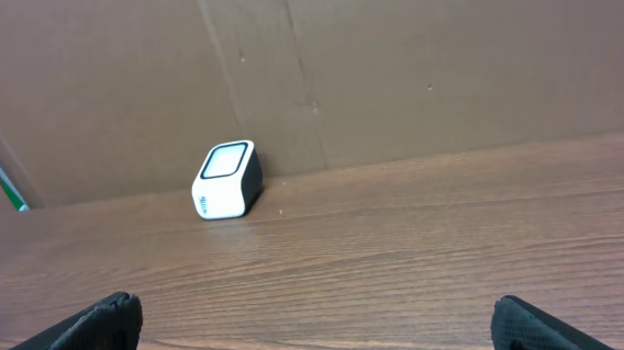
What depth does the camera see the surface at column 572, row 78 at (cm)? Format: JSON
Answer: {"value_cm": 50.7}
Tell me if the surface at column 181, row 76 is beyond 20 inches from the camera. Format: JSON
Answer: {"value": true}
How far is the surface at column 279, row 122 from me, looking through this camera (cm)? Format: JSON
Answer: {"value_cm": 65.1}
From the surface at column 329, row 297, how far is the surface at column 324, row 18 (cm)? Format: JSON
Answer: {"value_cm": 41.4}
